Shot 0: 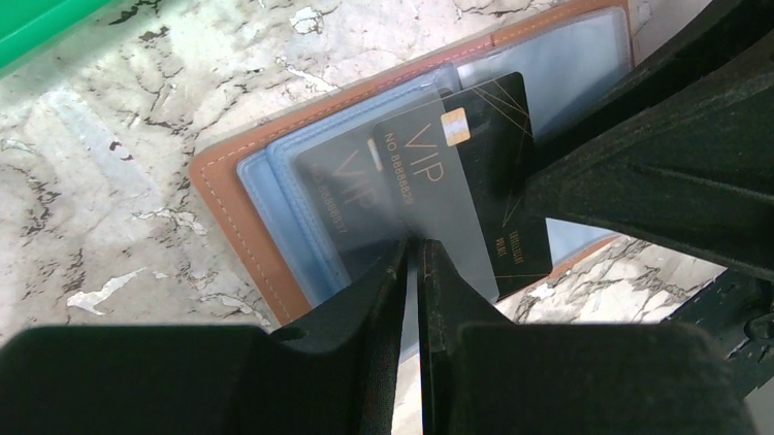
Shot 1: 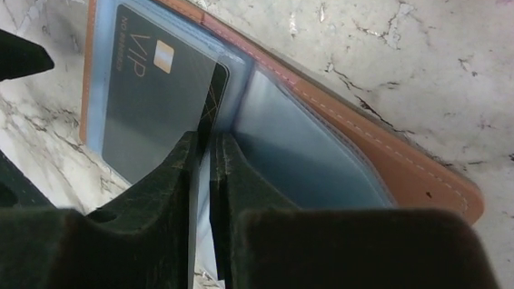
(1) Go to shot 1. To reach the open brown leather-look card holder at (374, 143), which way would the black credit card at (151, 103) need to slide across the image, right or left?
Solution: Right
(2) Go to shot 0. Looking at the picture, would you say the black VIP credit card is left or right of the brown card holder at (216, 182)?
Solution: Right
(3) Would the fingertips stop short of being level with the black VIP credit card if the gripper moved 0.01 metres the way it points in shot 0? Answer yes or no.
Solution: Yes
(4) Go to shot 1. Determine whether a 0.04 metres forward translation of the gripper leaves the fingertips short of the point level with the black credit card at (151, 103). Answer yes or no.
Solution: No
